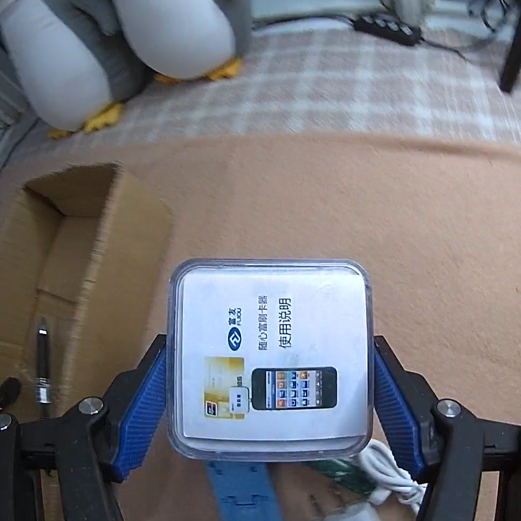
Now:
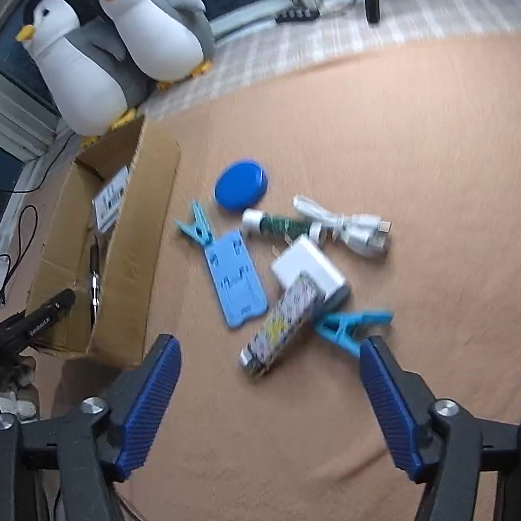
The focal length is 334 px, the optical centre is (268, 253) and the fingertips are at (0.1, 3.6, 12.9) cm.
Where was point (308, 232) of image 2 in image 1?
[369, 495]
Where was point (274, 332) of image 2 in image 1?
out of view
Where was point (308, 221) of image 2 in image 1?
[374, 483]
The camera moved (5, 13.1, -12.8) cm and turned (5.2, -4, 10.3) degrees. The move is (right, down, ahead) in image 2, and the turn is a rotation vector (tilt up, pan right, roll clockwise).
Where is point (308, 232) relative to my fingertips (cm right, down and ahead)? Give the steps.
Same point in image 1: (369, 495)
Lens distortion: too large to triangulate
Depth by eye ~ 23.8 cm
Right of the camera = (x - centre x) * depth / focal length = (308 - 268) * 23.8 / 334 = 2.9 cm
Down from the camera = (y - centre y) * depth / focal length = (232 - 253) * 23.8 / 334 = -1.5 cm
Offset = (right, down, depth) - fingertips = (2.9, -1.5, 23.8) - (0.1, 3.6, 12.9) = (2.8, -5.1, 10.9) cm
Between the fingers? no
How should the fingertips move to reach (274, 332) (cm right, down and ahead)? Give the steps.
Same point in image 1: out of view, so can't triangulate
Depth by eye ~ 21.1 cm
Right of the camera = (x - centre x) * depth / focal length = (274 - 268) * 21.1 / 334 = 0.4 cm
Down from the camera = (y - centre y) * depth / focal length = (332 - 253) * 21.1 / 334 = 5.0 cm
Offset = (right, down, depth) - fingertips = (0.4, 5.0, 21.1) - (0.1, 3.6, 12.9) = (0.3, 1.4, 8.2) cm
Between the fingers? no
